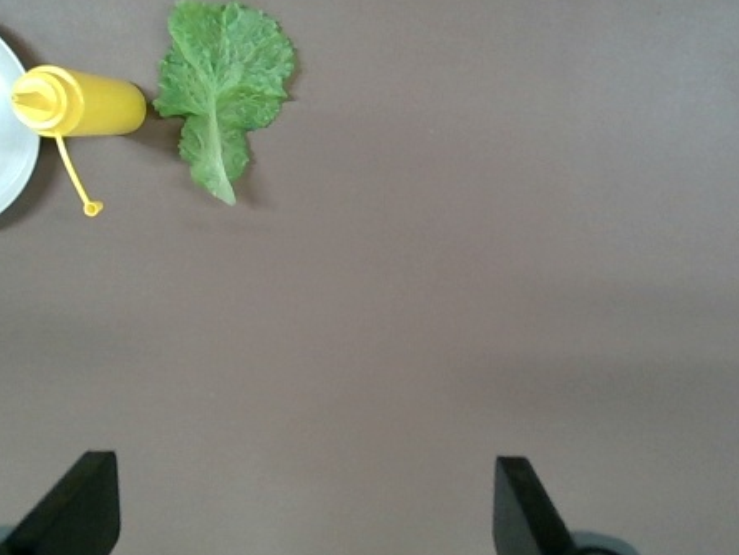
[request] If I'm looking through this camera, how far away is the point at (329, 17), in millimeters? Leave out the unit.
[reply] 539
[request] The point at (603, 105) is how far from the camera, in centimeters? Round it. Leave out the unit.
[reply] 56
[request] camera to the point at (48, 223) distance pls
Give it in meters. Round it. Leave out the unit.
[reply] 0.58
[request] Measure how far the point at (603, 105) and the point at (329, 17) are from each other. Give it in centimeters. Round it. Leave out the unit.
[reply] 25
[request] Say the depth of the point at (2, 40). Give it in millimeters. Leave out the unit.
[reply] 516
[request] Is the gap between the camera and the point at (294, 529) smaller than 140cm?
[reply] yes
